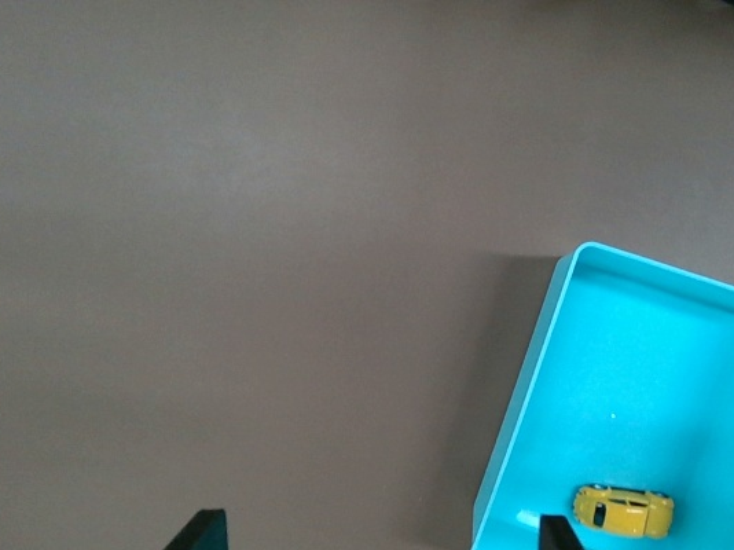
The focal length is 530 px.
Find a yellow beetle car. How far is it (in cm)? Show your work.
Position in the image: (626, 512)
Opposite edges: (573, 505), (671, 518)
Apparent span = √((671 - 573)² + (518 - 505)²) = 99 px
Physical span ≈ 10.2 cm
Depth = focal length · physical span / apparent span = 530 · 10.2 / 99 = 54.6 cm
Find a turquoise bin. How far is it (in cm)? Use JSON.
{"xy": [668, 378], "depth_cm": 56.6}
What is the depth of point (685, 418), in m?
0.570
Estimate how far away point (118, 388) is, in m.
0.586
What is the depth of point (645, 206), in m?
0.547
